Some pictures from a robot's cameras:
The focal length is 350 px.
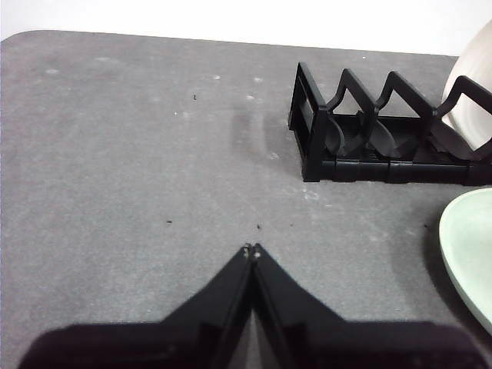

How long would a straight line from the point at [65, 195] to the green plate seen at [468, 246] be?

~32.8 cm.

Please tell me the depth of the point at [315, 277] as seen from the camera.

~24.7 cm.

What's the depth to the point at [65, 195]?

~29.3 cm.

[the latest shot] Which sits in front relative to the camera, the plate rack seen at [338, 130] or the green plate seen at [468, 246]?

The green plate.

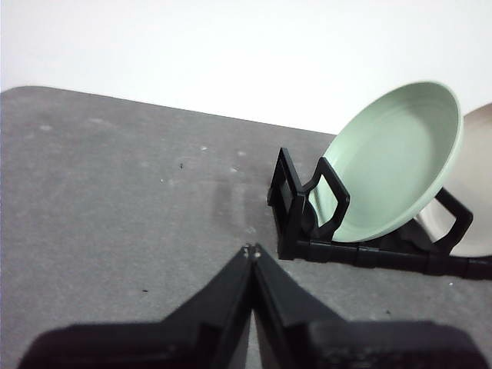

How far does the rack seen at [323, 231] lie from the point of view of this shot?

~37.0 cm.

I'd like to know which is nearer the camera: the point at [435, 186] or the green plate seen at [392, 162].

The point at [435, 186].

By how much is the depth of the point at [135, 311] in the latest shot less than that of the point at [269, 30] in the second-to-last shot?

41.9 cm.

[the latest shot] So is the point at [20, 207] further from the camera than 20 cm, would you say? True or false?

True.

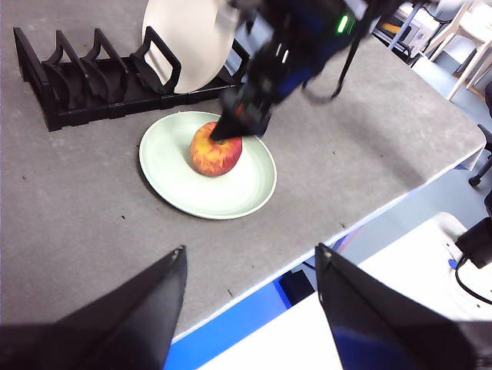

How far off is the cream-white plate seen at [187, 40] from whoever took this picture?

~56.6 cm.

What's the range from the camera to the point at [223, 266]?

~43.2 cm.

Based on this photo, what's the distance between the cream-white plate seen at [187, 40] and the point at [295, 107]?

~24.2 cm.

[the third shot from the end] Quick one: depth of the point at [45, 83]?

~46.2 cm.

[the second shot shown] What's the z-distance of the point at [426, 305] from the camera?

~33.5 cm.

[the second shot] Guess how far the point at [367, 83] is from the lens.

~73.6 cm.

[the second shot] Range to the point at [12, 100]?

~59.0 cm.

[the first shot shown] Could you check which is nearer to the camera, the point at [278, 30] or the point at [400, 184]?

The point at [400, 184].

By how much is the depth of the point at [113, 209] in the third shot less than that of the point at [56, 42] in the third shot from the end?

17.1 cm.

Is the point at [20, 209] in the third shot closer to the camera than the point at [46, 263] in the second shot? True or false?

False.

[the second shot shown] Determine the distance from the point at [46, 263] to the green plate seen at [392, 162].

~35.2 cm.

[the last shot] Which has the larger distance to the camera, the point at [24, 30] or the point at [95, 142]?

The point at [24, 30].

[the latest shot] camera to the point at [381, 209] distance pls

~60.3 cm.

